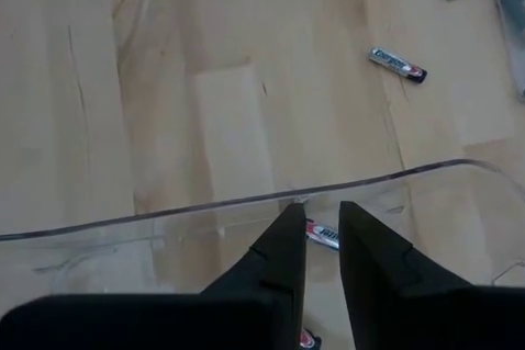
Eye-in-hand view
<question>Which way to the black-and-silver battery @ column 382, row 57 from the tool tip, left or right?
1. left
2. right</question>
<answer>2</answer>
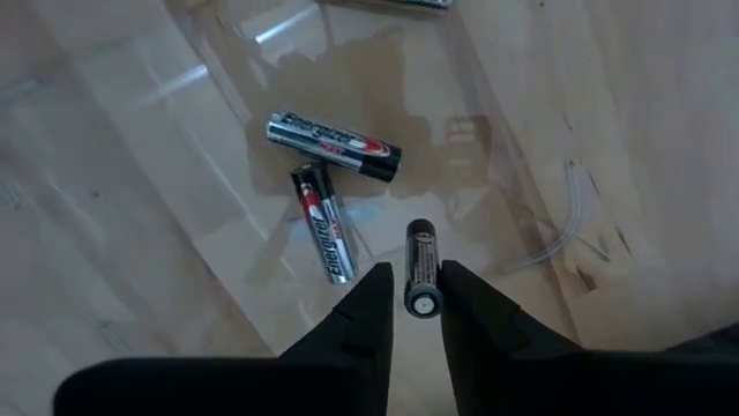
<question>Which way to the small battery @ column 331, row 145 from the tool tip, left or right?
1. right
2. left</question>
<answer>2</answer>
